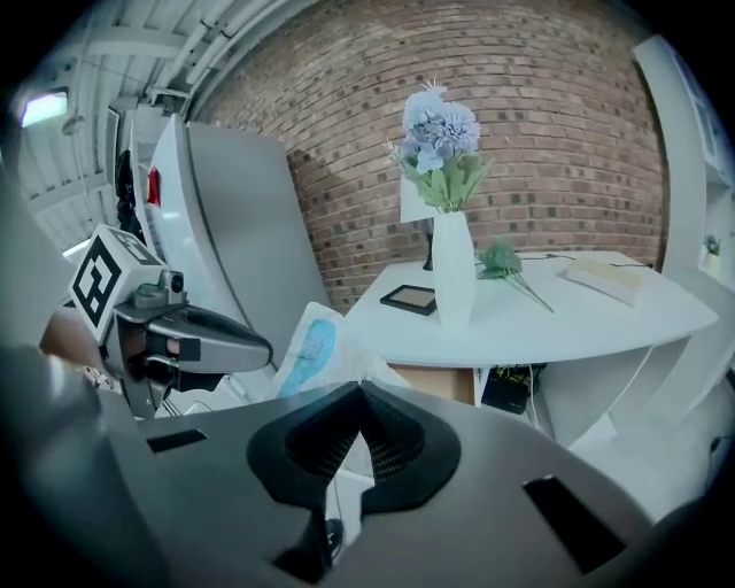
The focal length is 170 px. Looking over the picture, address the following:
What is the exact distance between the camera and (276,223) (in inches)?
26.10

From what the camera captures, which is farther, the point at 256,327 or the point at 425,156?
the point at 256,327

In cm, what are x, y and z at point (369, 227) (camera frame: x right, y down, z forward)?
(1.5, -32.5, 80.7)

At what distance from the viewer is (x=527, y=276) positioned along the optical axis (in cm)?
40.5

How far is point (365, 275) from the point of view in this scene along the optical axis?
3.043 feet

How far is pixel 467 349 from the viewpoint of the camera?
264 millimetres

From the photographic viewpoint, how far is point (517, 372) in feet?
2.562

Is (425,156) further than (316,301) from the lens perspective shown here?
No

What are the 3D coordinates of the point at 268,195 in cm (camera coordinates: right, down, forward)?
(-40.9, -41.6, 61.2)

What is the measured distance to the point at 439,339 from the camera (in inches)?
12.04

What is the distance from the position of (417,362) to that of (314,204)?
89.2 cm

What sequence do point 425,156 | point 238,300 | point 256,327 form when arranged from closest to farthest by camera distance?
point 425,156 → point 238,300 → point 256,327

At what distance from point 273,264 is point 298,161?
1.938 feet

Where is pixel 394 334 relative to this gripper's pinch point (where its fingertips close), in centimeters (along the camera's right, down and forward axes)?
(6.6, 3.0, 24.7)

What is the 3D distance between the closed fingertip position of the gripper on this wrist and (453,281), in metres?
0.233

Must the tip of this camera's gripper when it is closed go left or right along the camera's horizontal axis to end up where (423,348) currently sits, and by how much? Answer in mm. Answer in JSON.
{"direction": "right", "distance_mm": 109}

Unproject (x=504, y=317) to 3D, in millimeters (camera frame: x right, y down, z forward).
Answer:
(284, 46, 300)

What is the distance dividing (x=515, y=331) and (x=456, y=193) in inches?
10.30

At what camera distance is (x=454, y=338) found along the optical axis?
296mm

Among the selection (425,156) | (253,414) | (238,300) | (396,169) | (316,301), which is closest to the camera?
(253,414)

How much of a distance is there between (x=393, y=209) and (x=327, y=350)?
29.86 inches

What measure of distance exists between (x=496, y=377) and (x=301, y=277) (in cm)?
121.6

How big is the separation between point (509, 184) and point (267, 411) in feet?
3.031

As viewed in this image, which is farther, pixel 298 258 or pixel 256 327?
pixel 298 258

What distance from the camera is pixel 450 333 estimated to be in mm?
311

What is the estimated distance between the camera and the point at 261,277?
592mm

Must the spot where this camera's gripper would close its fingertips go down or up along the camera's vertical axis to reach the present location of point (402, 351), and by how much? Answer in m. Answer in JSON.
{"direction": "down", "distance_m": 0.050}
